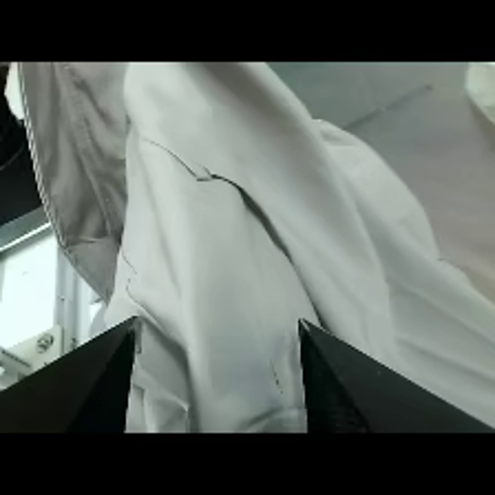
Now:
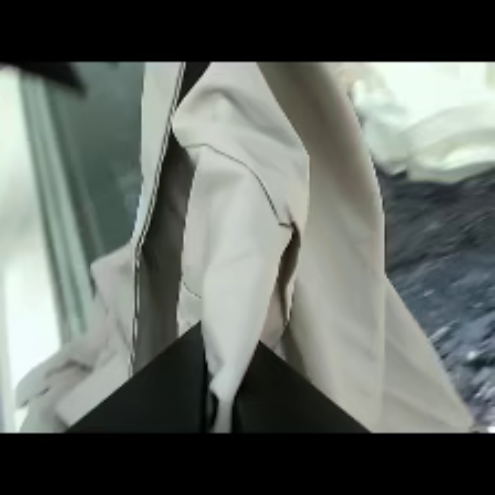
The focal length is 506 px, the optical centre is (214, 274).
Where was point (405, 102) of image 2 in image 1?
out of view
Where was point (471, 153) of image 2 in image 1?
out of view
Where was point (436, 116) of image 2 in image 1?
out of view
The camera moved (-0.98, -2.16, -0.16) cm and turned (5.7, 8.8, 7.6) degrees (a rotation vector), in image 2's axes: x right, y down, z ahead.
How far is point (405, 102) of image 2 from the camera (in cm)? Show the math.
Match in image 1: out of view, so can't triangulate
Depth by eye ≈ 45.9 cm
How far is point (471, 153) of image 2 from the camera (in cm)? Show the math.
Match in image 1: out of view, so can't triangulate
Depth by eye ≈ 42.9 cm
